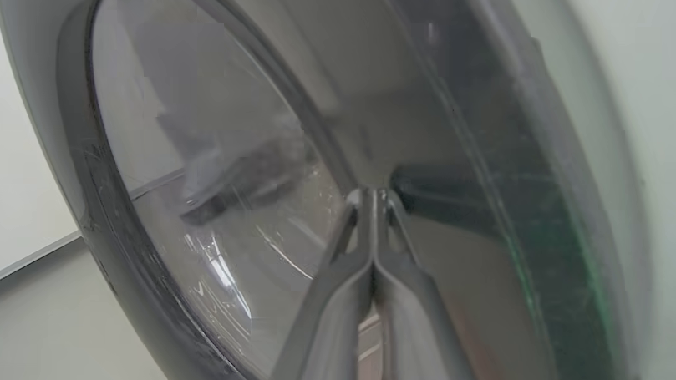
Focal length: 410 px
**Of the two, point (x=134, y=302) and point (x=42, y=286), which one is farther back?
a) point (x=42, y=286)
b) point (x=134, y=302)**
a) point (x=42, y=286)

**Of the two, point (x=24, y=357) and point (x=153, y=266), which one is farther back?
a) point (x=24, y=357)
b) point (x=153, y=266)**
a) point (x=24, y=357)

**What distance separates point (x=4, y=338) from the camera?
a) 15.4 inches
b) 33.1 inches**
b) 33.1 inches

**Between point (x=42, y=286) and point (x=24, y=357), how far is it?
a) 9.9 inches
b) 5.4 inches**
a) 9.9 inches

